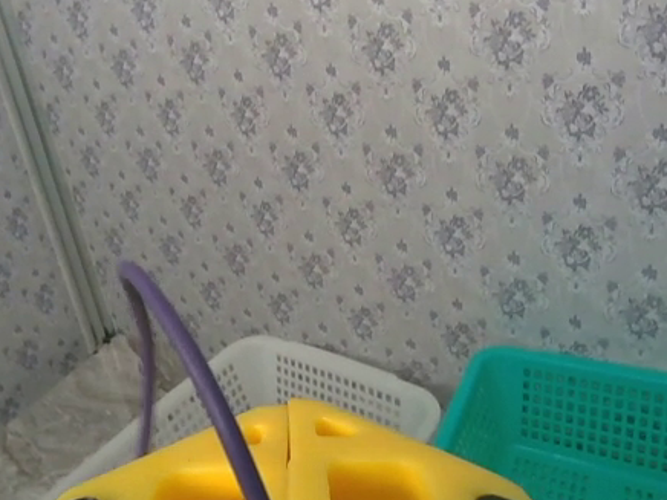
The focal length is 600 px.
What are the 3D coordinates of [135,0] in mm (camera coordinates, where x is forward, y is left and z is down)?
(662, 232, -292)

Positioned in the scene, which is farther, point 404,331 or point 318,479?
point 404,331

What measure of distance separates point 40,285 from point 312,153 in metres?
0.514

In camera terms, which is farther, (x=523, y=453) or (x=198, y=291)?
(x=198, y=291)

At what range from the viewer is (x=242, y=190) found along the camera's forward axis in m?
0.724

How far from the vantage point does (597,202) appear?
54.9 centimetres

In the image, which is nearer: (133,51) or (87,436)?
(133,51)

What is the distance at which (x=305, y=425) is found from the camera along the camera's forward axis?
3.28 inches

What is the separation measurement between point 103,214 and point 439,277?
0.511 meters

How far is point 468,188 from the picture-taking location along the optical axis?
59.5cm

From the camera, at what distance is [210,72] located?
66.3 cm

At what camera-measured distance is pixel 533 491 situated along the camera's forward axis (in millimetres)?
616

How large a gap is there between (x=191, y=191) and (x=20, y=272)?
0.314 metres

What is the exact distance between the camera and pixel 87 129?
31.34 inches

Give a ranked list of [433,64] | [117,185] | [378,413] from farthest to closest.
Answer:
[117,185]
[378,413]
[433,64]

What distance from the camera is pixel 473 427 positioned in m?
0.598

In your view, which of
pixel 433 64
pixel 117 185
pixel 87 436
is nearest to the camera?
pixel 433 64

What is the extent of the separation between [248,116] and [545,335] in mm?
393

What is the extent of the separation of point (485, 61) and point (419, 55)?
60 millimetres

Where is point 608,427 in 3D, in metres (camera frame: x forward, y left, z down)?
(0.619, -0.266, 0.172)

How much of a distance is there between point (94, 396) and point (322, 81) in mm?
542

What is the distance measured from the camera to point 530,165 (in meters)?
0.558

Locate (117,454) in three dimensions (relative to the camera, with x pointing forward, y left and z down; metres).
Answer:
(0.582, 0.213, 0.200)
